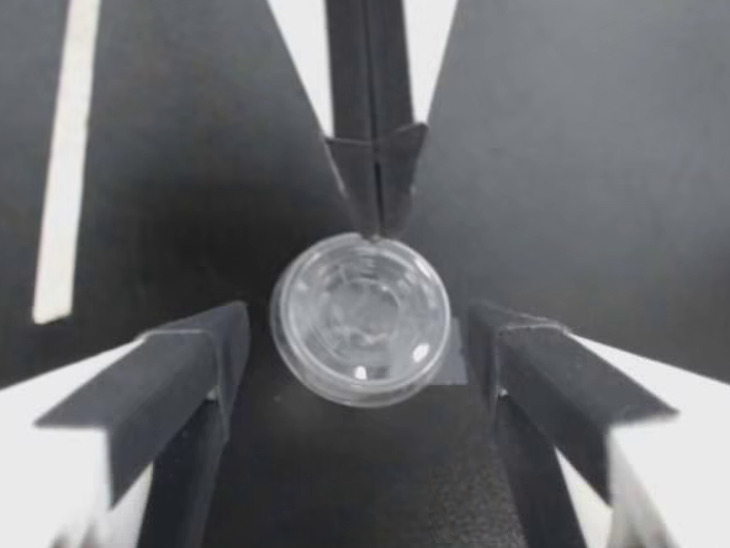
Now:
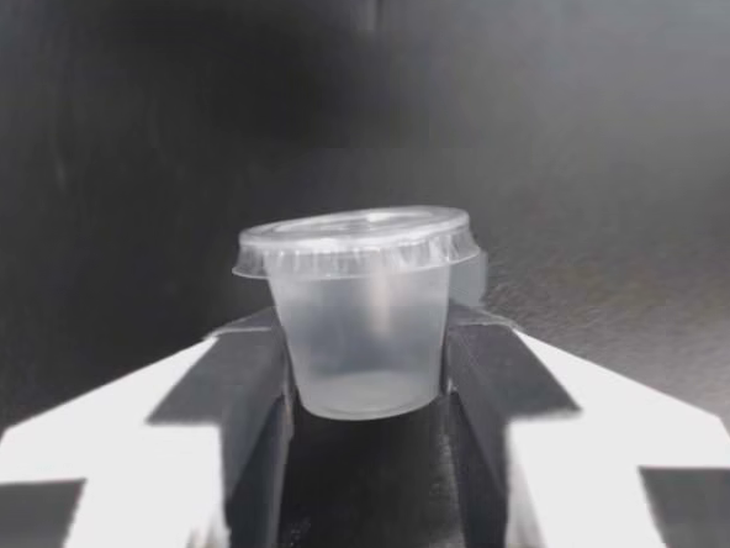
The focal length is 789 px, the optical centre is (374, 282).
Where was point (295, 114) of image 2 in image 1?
[304, 235]
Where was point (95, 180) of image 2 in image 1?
[166, 292]
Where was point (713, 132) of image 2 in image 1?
[616, 218]
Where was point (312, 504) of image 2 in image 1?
[350, 516]
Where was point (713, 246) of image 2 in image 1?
[633, 298]
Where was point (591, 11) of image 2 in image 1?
[508, 147]
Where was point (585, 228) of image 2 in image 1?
[531, 294]
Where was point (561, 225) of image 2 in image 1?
[512, 293]
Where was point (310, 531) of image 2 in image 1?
[350, 538]
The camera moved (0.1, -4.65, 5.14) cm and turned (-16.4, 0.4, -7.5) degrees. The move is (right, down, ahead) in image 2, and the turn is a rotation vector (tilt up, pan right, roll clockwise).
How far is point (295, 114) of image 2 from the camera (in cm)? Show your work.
Match in image 1: (304, 235)
Lens distortion: small
With the camera's turn undone = (304, 235) rotated by (16.4, -0.4, 7.5) degrees = (317, -12)
Parallax in y = -12 − 114 = -126 px
Pixels from centre = -12 − 282 = -294 px
Depth = (focal length × move down − pixels from centre × move ahead) / parallax = (789 × (-4.65) − (-294) × 5.14) / (-126) = (-3668.85 − (-1511.16)) / (-126) = -2157.69 / (-126) = 17.1 cm
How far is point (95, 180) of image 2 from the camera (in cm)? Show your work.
Match in image 1: (166, 292)
Lens distortion: small
With the camera's turn undone = (166, 292) rotated by (16.4, -0.4, 7.5) degrees = (167, 31)
Parallax in y = 31 − 180 = -149 px
Pixels from centre = 31 − 282 = -251 px
Depth = (focal length × move down − pixels from centre × move ahead) / parallax = (789 × (-4.65) − (-251) × 5.14) / (-149) = (-3668.85 − (-1290.14)) / (-149) = -2378.71 / (-149) = 16.0 cm
